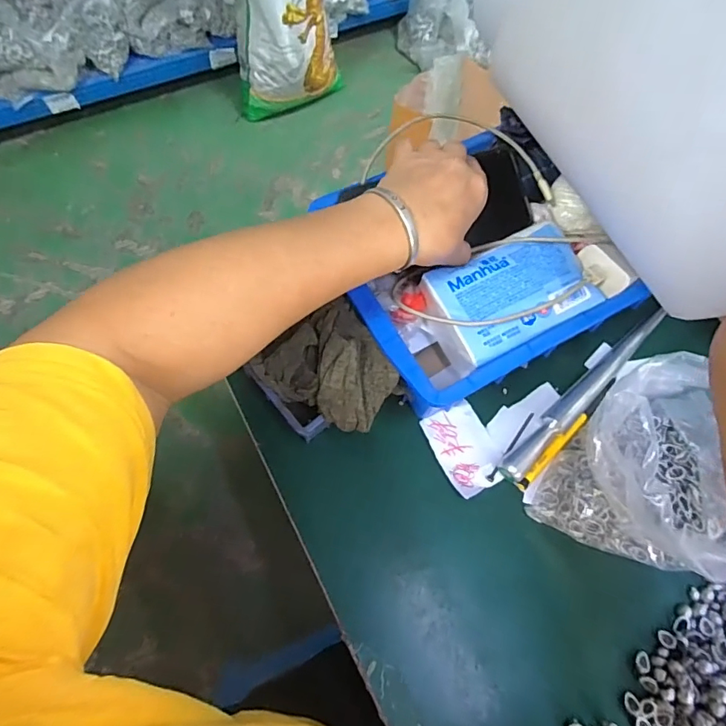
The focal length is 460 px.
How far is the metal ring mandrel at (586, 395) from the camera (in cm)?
41.7
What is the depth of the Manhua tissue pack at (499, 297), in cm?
37.2
